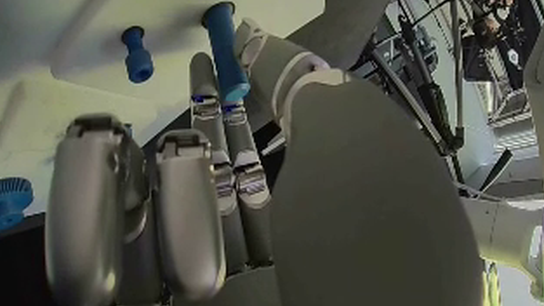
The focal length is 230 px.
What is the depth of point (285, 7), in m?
0.182
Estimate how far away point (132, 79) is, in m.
0.097
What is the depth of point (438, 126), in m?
0.630
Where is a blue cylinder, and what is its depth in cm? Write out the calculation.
Position in the image: (139, 66)
Opposite edges: (134, 26), (141, 81)
Size in the image = sqrt((141 - 134)^2 + (81 - 26)^2) = 55 px
Actual size: about 2.3 cm
Distance = focal length * actual size / size in the image = 230 * 2.3 / 55 = 9.6 cm
